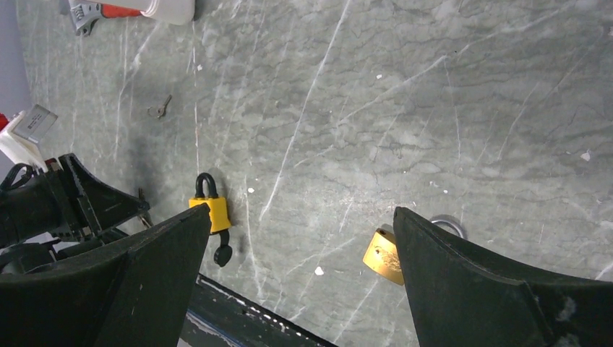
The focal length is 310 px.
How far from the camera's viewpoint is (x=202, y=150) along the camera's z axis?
1.175 ft

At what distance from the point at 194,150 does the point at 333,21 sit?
218 millimetres

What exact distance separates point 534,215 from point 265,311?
28.0 centimetres

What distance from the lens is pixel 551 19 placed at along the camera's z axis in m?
0.174

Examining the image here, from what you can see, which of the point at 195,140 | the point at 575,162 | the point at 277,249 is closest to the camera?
the point at 575,162

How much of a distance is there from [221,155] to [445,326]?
293 mm

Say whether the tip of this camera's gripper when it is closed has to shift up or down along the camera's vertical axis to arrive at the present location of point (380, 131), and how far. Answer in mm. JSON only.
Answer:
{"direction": "up", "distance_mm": 50}

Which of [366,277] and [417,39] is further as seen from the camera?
[366,277]

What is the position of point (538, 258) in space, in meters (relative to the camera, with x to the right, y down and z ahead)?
(0.144, 0.055, 0.198)

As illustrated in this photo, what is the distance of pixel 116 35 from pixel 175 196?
8.95 inches

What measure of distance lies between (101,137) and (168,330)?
48.0 centimetres

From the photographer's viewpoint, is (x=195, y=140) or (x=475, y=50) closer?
(x=475, y=50)

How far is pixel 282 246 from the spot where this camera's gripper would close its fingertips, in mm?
179

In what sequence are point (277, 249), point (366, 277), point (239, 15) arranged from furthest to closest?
point (277, 249), point (239, 15), point (366, 277)

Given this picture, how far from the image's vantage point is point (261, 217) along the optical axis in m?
0.326

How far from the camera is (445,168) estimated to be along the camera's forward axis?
0.719 ft

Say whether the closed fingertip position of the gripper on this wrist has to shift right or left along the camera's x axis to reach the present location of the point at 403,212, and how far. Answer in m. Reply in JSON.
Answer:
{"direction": "right", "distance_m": 0.045}

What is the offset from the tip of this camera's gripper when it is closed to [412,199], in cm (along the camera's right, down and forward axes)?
(8.1, 0.2, 8.6)

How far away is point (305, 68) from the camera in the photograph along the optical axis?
0.868 feet

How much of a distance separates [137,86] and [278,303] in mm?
324

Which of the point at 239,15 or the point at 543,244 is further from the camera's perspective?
the point at 239,15

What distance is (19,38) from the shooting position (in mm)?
588

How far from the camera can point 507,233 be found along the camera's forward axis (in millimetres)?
206

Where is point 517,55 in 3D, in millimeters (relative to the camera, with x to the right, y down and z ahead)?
(122, -70, 185)

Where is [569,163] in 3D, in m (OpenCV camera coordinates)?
(0.151, -0.005, 0.181)

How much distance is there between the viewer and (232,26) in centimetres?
30.0

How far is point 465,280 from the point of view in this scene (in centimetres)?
7.8
